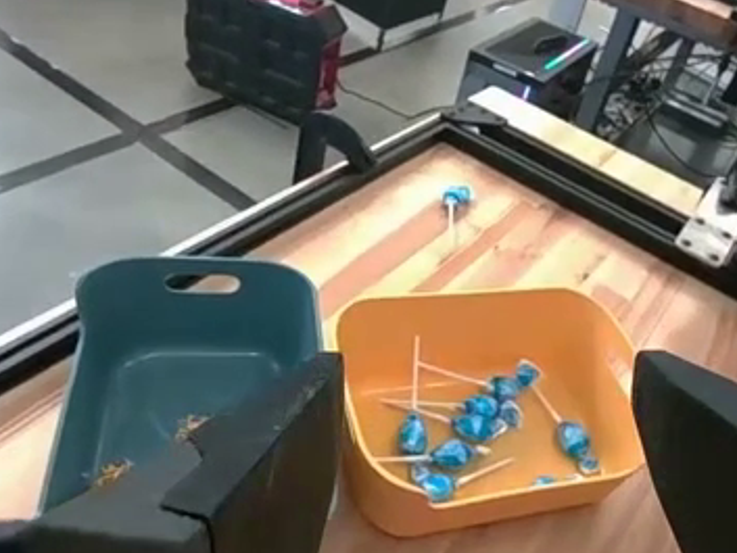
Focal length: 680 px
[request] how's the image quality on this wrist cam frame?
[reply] It's a bit soft and low-res, but bright enough to make out the main objects.
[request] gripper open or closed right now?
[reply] open
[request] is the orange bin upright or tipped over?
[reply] upright
[request] Is the orange bin seen at column 485, row 334 at a distance of less than 20 inches from the tips of the gripper fingers?
[reply] yes
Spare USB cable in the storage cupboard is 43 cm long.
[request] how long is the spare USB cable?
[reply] 43 cm
